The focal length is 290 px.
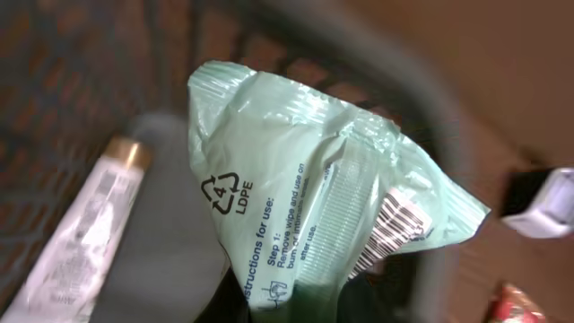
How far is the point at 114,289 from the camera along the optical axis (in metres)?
0.317

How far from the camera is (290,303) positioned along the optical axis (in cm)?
6.6

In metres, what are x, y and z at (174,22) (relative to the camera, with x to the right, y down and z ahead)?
(-0.141, -0.173, 0.359)

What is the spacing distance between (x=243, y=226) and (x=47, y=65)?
1.099 feet

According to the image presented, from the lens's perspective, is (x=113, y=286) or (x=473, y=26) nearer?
(x=113, y=286)

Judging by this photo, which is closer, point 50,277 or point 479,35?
point 50,277

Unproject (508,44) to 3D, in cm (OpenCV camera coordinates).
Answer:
(35.3, -18.9, 46.2)

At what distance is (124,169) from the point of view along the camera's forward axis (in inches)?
11.66

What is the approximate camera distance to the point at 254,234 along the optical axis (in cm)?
6.7

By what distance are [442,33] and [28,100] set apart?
593 mm

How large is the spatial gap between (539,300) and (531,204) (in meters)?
0.185

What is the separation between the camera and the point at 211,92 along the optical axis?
0.248 feet

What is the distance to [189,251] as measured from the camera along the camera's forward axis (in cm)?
34.6

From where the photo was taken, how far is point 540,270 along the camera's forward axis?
1.820ft

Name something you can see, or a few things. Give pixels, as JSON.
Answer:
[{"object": "pouch", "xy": [304, 170]}]

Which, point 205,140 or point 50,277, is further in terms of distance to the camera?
point 50,277

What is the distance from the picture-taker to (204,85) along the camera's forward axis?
0.247 ft

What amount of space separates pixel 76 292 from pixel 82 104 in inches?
7.28
